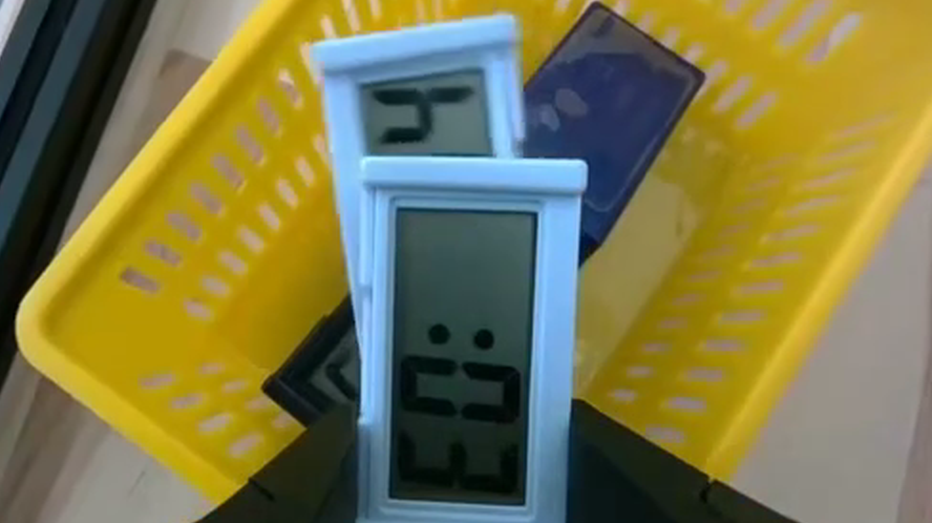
dist the grey display seen at (x=466, y=249) to the yellow tray seen at (x=195, y=277):
6.4 cm
required jaw opening for the grey display seen at (x=466, y=249):
2.0 cm
longest extent of the grey display seen at (x=466, y=249):
4.2 cm
the yellow tray seen at (x=195, y=277) camera depth:
12.7 cm
